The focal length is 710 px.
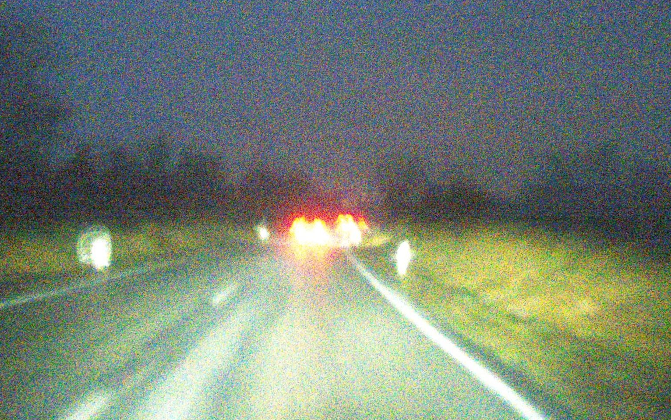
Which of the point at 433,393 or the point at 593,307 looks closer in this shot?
the point at 433,393

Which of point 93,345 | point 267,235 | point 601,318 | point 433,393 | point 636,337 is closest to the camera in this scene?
point 433,393

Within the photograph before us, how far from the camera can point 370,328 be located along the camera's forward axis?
10499 millimetres

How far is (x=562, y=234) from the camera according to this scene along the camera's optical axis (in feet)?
72.3

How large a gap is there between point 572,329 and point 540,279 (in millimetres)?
6311

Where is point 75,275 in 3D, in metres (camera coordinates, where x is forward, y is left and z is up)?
(19.52, 7.28, -1.74)

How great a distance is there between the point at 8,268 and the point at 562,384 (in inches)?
720

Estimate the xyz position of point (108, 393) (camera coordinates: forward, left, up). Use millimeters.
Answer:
(6082, 1980, -1526)

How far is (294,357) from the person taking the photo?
7.94 m

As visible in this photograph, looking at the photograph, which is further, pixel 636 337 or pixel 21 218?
pixel 21 218

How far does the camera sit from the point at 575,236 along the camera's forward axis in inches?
821

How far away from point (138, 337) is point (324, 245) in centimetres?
3560

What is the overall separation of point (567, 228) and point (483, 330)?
1250cm

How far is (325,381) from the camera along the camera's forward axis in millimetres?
6951

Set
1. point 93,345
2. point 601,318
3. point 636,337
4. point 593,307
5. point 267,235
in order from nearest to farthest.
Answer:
1. point 93,345
2. point 636,337
3. point 601,318
4. point 593,307
5. point 267,235

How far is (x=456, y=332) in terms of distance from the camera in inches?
407

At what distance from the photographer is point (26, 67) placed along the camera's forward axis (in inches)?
1322

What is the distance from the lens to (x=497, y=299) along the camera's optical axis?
54.6 feet

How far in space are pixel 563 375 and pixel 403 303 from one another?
6853 mm

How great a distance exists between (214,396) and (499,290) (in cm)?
1232

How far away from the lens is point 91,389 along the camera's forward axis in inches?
249

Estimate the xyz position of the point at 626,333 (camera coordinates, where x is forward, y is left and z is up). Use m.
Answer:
(10.38, -4.23, -1.71)
